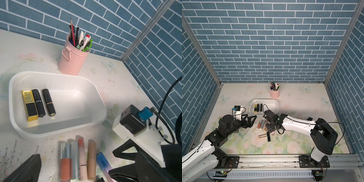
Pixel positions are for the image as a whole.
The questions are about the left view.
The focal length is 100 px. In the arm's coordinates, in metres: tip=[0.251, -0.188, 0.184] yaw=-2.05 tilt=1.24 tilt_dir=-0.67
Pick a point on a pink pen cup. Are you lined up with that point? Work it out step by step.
Pink pen cup: pixel (73, 61)
Spot straight below the gripper: (46, 177)
Gap right in the picture ≈ -0.002 m
Gap up in the picture ≈ 0.314 m
Picture right, in the arm's axes = (cos(yaw), sin(yaw)) = (cos(-2.05), sin(-2.05)) = (-0.461, -0.887)
Picture up, in the arm's axes = (-sin(yaw), cos(yaw)) = (0.887, -0.461)
Move = gap right · picture right + gap up · picture up = -0.002 · (-0.461, -0.887) + 0.314 · (0.887, -0.461) = (0.279, -0.143) m
Target = tip + move = (0.251, -0.188) + (0.279, -0.143) = (0.530, -0.331) m
Length of the move = √(0.279² + (-0.143)²) = 0.314 m
Lined up (within 0.02 m)? 0.314 ≥ 0.02, so no
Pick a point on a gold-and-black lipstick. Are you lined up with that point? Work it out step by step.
Gold-and-black lipstick: pixel (29, 105)
Spot straight below the gripper: (46, 177)
Gap right in the picture ≈ -0.079 m
Gap up in the picture ≈ 0.129 m
Picture right, in the arm's axes = (cos(yaw), sin(yaw)) = (cos(-2.05), sin(-2.05)) = (-0.461, -0.887)
Picture up, in the arm's axes = (-sin(yaw), cos(yaw)) = (0.887, -0.461)
Move = gap right · picture right + gap up · picture up = -0.079 · (-0.461, -0.887) + 0.129 · (0.887, -0.461) = (0.151, 0.011) m
Target = tip + move = (0.251, -0.188) + (0.151, 0.011) = (0.402, -0.177) m
Length of the move = √(0.151² + 0.011²) = 0.151 m
Lined up (within 0.02 m)? 0.151 ≥ 0.02, so no
